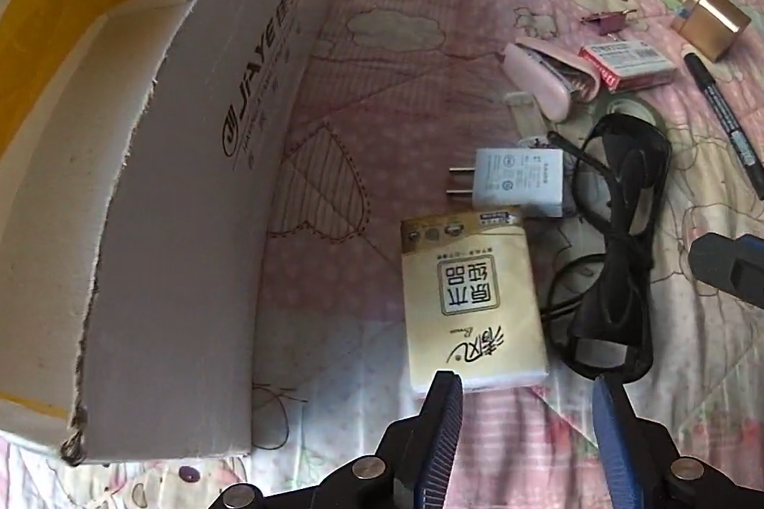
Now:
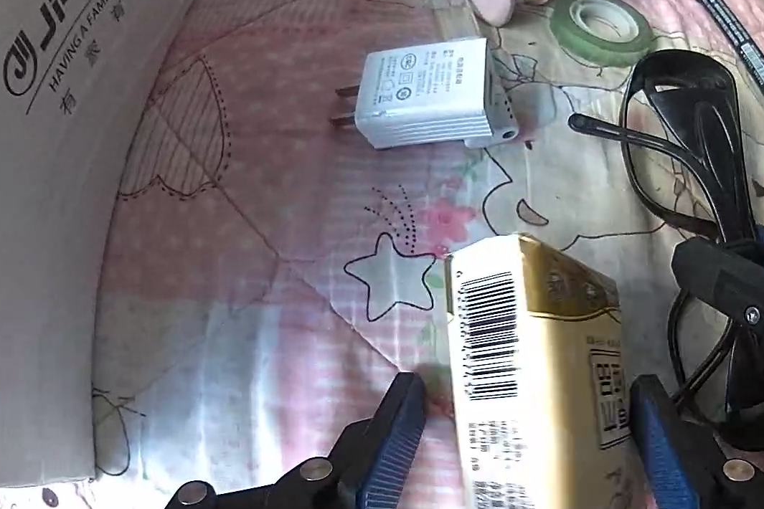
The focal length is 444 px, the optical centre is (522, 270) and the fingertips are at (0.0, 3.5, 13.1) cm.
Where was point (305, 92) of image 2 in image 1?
[421, 168]
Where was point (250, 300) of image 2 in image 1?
[399, 319]
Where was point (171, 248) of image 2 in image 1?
[325, 278]
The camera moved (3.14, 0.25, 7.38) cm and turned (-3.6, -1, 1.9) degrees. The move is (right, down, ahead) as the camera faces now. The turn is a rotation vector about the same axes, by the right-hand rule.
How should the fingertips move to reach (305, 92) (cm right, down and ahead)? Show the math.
In image 1: (421, 168)
Lens distortion: too large to triangulate
Depth by eye ≈ 14.0 cm
Right of the camera ≈ -8.0 cm
Down from the camera ≈ -6.6 cm
Offset = (right, down, depth) − fingertips = (-8.0, -6.6, 14.0) − (0.0, 3.5, 13.1) = (-8.0, -10.1, 0.9) cm
Between the fingers? no
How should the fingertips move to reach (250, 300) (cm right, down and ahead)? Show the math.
In image 1: (399, 319)
Lens distortion: too large to triangulate
Depth by eye ≈ 11.5 cm
Right of the camera ≈ -8.2 cm
Down from the camera ≈ 0.9 cm
Offset = (right, down, depth) − fingertips = (-8.2, 0.9, 11.5) − (0.0, 3.5, 13.1) = (-8.2, -2.6, -1.6) cm
Between the fingers? no
